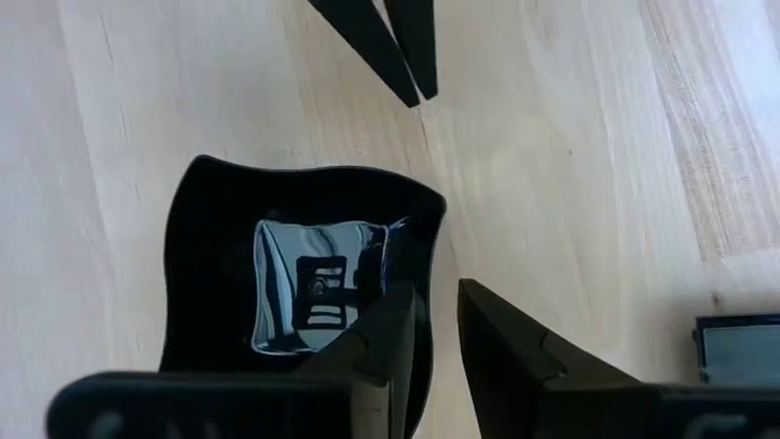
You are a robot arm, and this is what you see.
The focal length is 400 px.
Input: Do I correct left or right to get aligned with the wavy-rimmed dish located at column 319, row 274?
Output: left
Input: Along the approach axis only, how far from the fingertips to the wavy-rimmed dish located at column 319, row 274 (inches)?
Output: 1.6
